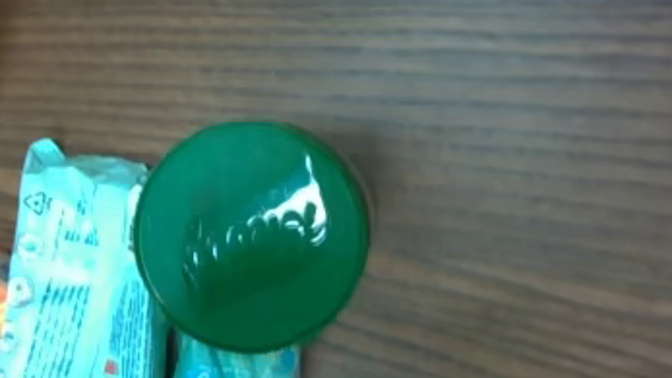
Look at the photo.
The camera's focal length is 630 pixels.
1. Which lies at the greater depth: the point at x=353, y=200 or the point at x=521, y=334?
the point at x=521, y=334
2. Checking: how far is the point at x=566, y=251 from the point at x=119, y=192? Spell it out.
seven inches
3. what depth is the point at x=421, y=59 at
Spell it out.
ten inches
4. Depth reading at the point at x=49, y=150? Spell it out.
ten inches
5. Any idea how far the point at x=521, y=334 is from the point at x=72, y=274? Spell it out.
seven inches
6. Please compute the straight-line distance between the point at x=49, y=150 and the point at x=353, y=200. Spell it out.
six inches
